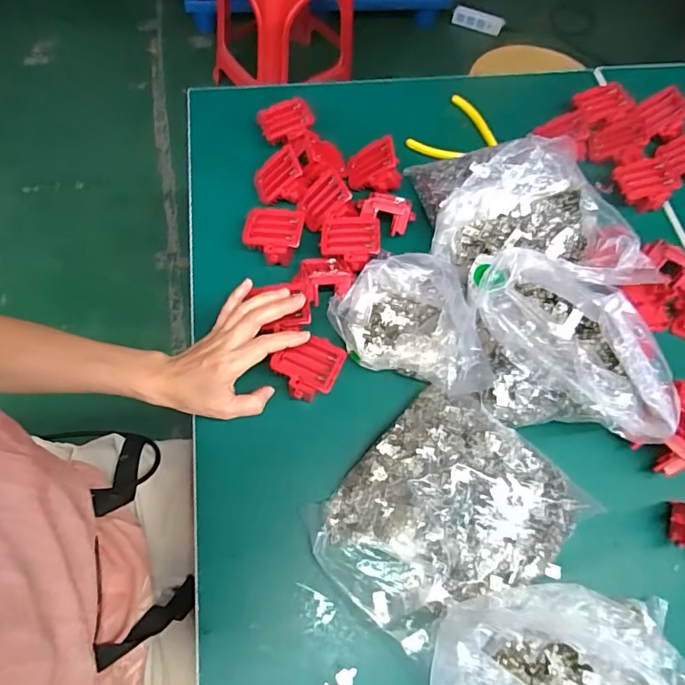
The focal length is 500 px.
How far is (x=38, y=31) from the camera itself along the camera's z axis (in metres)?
1.74

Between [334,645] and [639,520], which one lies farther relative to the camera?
[639,520]

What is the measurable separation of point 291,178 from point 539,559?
0.46m

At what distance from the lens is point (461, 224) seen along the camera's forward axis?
55.4 cm

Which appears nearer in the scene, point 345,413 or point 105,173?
point 345,413

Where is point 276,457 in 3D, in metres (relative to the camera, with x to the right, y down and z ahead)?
(-0.068, 0.114, 0.494)

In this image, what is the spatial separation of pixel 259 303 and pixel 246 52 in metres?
1.48

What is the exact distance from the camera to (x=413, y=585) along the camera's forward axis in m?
0.45

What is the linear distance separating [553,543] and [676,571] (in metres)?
0.13

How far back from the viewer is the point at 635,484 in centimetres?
51.7

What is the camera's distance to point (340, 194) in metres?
0.57

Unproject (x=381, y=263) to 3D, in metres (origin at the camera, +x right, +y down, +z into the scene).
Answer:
(0.039, -0.085, 0.535)

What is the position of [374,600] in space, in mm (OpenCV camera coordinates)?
(25, 223, 442)

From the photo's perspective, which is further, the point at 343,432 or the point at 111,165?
the point at 111,165

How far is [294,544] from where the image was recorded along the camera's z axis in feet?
1.52

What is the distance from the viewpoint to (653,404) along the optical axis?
42.6 centimetres

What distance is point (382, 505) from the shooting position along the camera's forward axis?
0.46 meters

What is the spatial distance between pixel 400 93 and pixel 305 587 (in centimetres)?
64.1

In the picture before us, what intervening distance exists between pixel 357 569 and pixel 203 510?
153mm

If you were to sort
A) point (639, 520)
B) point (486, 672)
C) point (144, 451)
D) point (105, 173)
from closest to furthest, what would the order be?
point (486, 672) → point (639, 520) → point (144, 451) → point (105, 173)

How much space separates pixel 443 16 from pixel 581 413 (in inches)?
76.52

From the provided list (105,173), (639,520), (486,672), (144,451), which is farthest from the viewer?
(105,173)

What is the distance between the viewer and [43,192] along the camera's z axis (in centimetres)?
147.7
